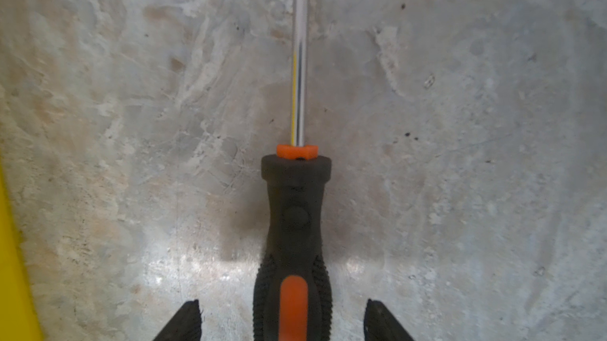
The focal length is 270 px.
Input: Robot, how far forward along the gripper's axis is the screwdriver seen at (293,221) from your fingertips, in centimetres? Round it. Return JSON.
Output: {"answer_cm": 1}
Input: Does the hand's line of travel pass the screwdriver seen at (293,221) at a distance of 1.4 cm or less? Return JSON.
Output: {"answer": false}
